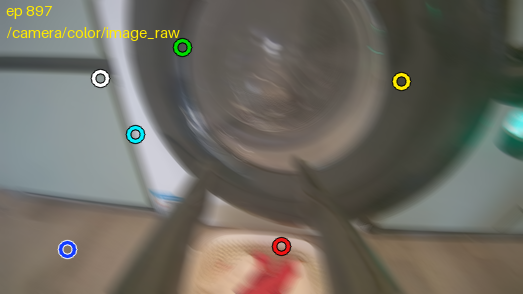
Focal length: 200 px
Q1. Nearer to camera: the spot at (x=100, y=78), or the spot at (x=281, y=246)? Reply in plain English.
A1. Looking at the spot at (x=100, y=78) and the spot at (x=281, y=246), the camera sits closer to the spot at (x=100, y=78).

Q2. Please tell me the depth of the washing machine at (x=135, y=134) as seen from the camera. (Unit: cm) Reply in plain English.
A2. Measured from the camera, the washing machine at (x=135, y=134) is 44.7 cm away.

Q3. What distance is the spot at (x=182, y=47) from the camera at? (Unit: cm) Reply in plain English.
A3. Relative to the camera, the spot at (x=182, y=47) sits at a depth of 34.5 cm.

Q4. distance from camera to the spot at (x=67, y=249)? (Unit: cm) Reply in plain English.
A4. Seen from the camera, the spot at (x=67, y=249) lies at a depth of 56.2 cm.

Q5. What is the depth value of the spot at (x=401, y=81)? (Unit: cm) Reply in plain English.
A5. From the lens, the spot at (x=401, y=81) is about 30.5 cm away.

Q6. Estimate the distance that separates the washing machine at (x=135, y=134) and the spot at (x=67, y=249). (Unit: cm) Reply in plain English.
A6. The vector from the washing machine at (x=135, y=134) to the spot at (x=67, y=249) has a length of 45.5 cm.

